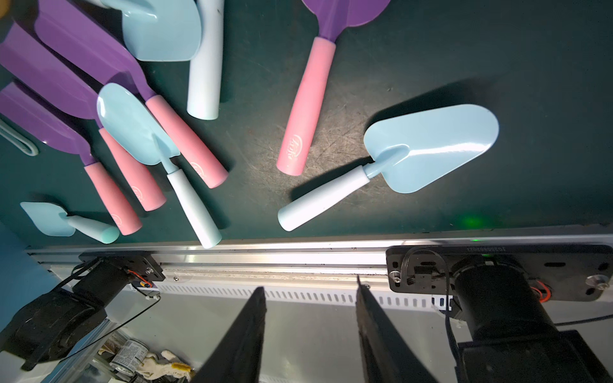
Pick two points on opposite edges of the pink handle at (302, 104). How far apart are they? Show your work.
True span ≈ 2.2 cm
Edges: (293, 102), (320, 110)
Span in pixels = √((320 − 293)² + (110 − 102)²) = 28 px
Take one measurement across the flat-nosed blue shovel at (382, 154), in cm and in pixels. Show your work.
True span ≈ 6.4 cm
Edges: (373, 124), (394, 191)
Span in pixels = √((394 − 373)² + (191 − 124)²) = 70 px
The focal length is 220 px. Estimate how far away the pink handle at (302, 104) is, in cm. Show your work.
Depth = focal length × true span ÷ span in pixels = 220 × 2.2 ÷ 28 = 17.3 cm
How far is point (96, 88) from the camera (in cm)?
22.9
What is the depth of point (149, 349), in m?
0.701
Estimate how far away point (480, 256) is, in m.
0.229
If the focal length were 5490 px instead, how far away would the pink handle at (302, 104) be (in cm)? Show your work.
Depth = focal length × true span ÷ span in pixels = 5490 × 2.2 ÷ 28 = 431.4 cm
